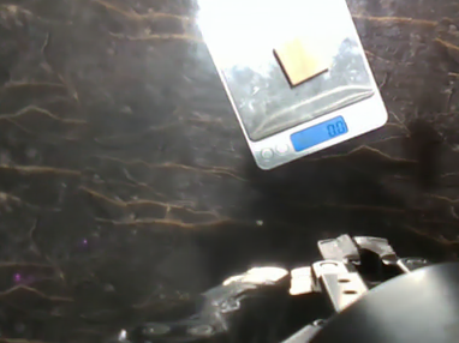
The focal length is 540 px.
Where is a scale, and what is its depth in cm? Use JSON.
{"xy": [276, 25], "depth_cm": 40.5}
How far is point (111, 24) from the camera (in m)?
0.411
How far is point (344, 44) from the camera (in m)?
0.401
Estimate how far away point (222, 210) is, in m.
0.428
